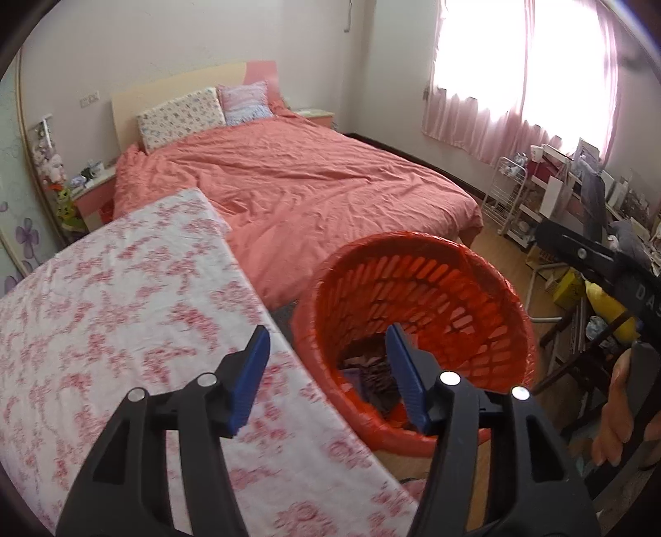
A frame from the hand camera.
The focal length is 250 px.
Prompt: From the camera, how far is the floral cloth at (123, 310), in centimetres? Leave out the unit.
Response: 21.0

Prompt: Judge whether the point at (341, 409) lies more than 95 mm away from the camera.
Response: Yes.

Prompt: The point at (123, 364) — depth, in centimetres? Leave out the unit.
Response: 16.8

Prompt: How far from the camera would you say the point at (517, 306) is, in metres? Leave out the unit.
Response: 0.253

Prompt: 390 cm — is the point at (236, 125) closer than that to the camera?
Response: Yes.

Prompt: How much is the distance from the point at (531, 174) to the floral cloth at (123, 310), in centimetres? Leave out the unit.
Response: 207.8

